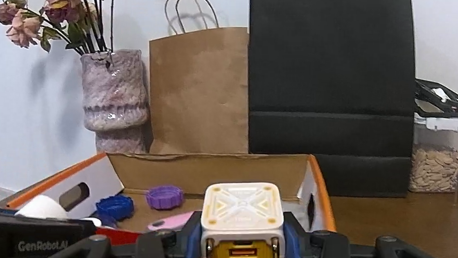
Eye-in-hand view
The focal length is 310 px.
Input: I'd like to know the width of the purple cap near (x=163, y=197). In inches, please. Digits only.
Output: 2.1
Input: Please report the distance between the lens and the purple cap near (x=163, y=197). In inches, please. Digits only.
Output: 16.3
